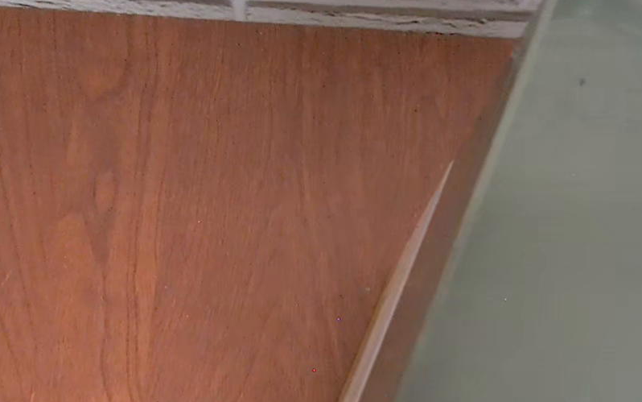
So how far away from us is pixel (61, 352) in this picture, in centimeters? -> 30.7 cm
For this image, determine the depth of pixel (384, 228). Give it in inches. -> 13.6 in
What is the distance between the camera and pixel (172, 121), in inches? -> 14.6 in
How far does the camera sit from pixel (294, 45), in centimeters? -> 39.5 cm
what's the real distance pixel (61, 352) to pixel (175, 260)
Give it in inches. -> 3.3 in
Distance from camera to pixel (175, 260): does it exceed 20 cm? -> yep
